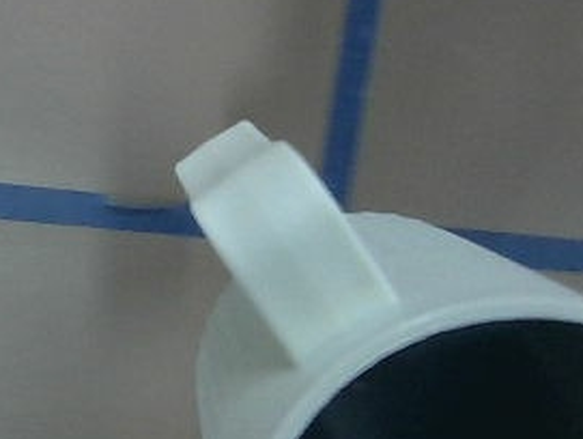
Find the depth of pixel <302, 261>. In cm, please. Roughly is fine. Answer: 15 centimeters.
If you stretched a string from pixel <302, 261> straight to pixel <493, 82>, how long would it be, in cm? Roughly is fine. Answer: 16 centimeters.
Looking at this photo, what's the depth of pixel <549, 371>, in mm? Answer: 224 millimeters.
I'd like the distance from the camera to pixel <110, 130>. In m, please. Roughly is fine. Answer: 0.28 meters.
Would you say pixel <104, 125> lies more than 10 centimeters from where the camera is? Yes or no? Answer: Yes.
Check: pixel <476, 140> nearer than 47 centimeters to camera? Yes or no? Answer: Yes.
